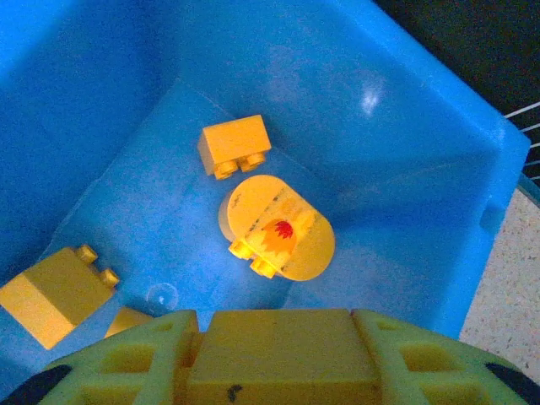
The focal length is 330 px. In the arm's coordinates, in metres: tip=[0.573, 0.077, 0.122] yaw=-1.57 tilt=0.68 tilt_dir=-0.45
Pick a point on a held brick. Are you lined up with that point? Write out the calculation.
Held brick: at (283, 359)
Where the gripper would land if lowered straight down: (276, 328)
Gap right in the picture ≈ -0.007 m (as if seen from straight overhead; perspective puts the point's pixel right of the landing spot)
Gap up in the picture ≈ -0.002 m
Picture right, in the arm's axes = (cos(yaw), sin(yaw)) = (cos(-1.57), sin(-1.57)) = (0.001, -1.000)
Picture up, in the arm's axes = (-sin(yaw), cos(yaw)) = (1.000, 0.001)
Move = gap right · picture right + gap up · picture up = -0.007 · (0.001, -1.000) + (-0.002) · (1.000, 0.001) = (-0.002, 0.007) m
Target = tip + move = (0.573, 0.077) + (-0.002, 0.007) = (0.571, 0.084) m
Distance to move = √((-0.002)² + 0.007²) = 0.007 m
Lined up (within 0.02 m)? 0.007 < 0.02, so yes
